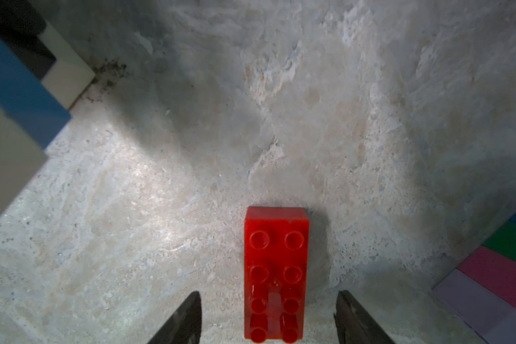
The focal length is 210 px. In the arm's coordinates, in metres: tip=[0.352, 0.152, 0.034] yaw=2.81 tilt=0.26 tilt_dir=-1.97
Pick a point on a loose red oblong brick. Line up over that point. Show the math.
Loose red oblong brick: at (275, 266)
Going straight down, the gripper lands at: (265, 286)
Gap right in the picture ≈ 0.004 m
Gap up in the picture ≈ 0.009 m
Picture right, in the arm's axes = (cos(yaw), sin(yaw)) = (cos(2.81), sin(2.81)) = (-0.946, 0.326)
Picture up, in the arm's axes = (-sin(yaw), cos(yaw)) = (-0.326, -0.946)
Move = gap right × picture right + gap up × picture up = 0.004 × (-0.946, 0.326) + 0.009 × (-0.326, -0.946) = (-0.007, -0.007) m
Target = tip + move = (0.352, 0.152) + (-0.007, -0.007) = (0.345, 0.145) m
Length of the move = √((-0.007)² + (-0.007)²) = 0.010 m
Lined up already (within 0.02 m)? 0.010 < 0.02, so yes
